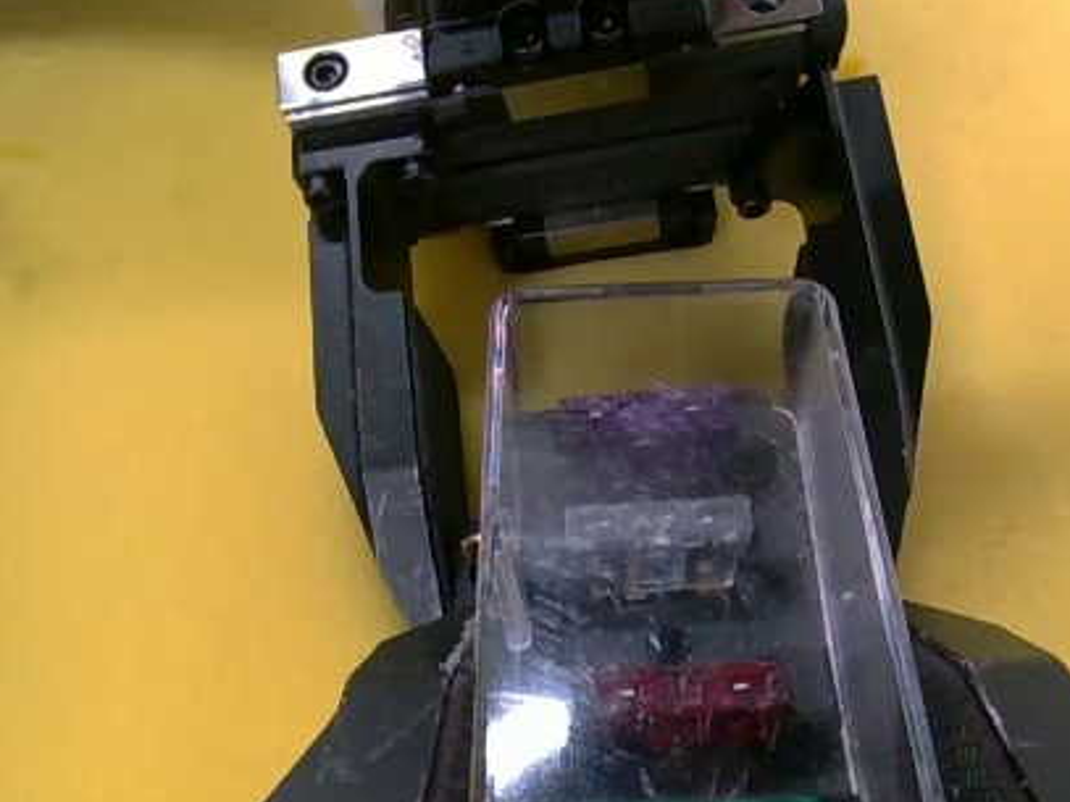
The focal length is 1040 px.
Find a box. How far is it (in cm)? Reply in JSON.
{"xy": [705, 779], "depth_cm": 8.1}
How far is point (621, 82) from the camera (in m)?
0.13
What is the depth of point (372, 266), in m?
0.14
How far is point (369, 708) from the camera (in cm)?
7.8
